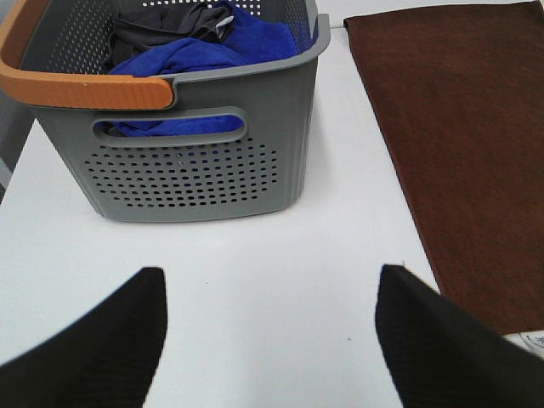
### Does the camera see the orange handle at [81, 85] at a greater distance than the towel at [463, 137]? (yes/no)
no

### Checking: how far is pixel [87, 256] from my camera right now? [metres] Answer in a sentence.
Along the camera's viewing axis, pixel [87, 256] is 0.422 metres out.

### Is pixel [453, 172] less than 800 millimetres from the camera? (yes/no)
yes

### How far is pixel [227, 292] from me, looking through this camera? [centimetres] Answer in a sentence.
Measured from the camera, pixel [227, 292] is 39.2 centimetres away.

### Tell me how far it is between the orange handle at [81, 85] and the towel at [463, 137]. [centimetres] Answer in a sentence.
Measured in 3D, the distance from the orange handle at [81, 85] to the towel at [463, 137] is 43.7 centimetres.

